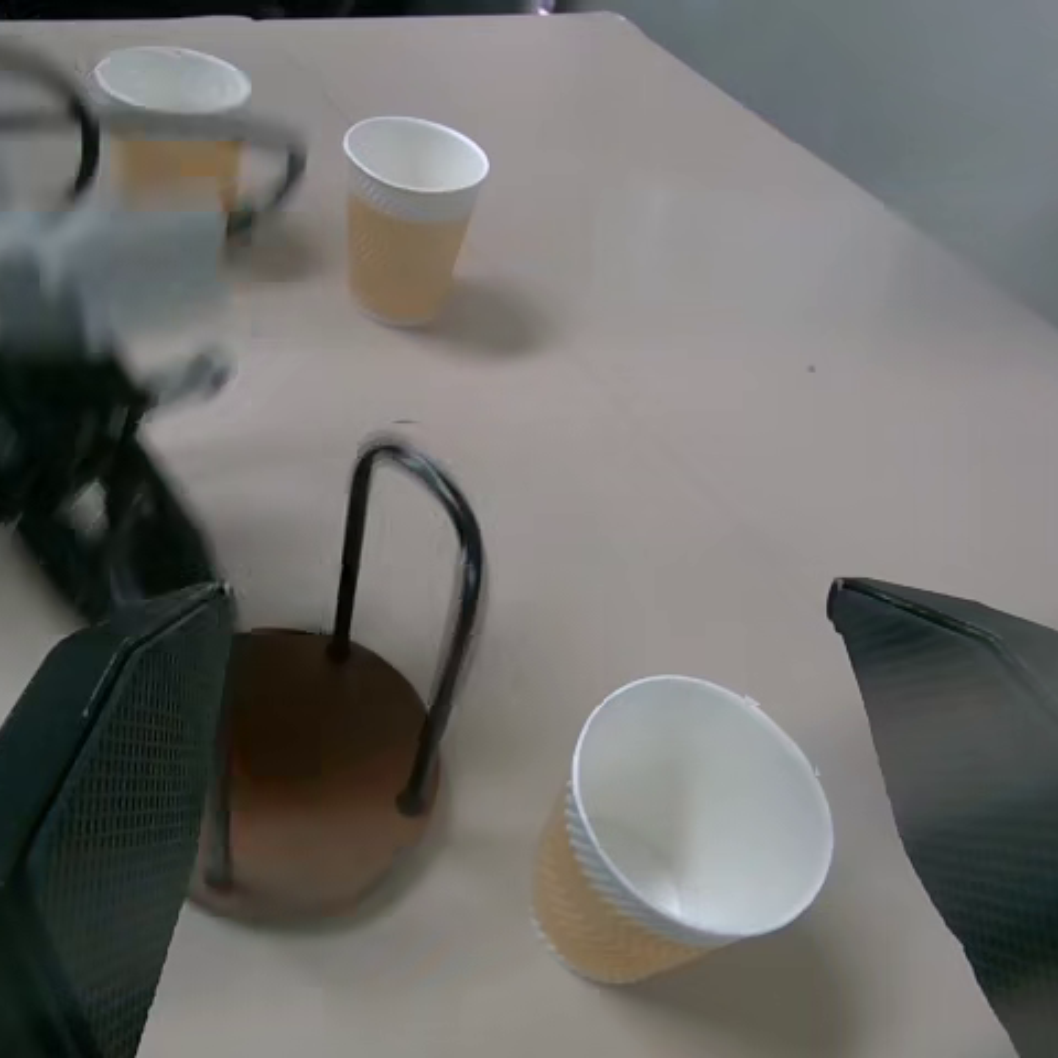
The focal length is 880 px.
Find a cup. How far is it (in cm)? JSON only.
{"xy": [686, 838], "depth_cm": 29.1}
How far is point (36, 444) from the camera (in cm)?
22.7
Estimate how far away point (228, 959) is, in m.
0.257
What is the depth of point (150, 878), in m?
0.075
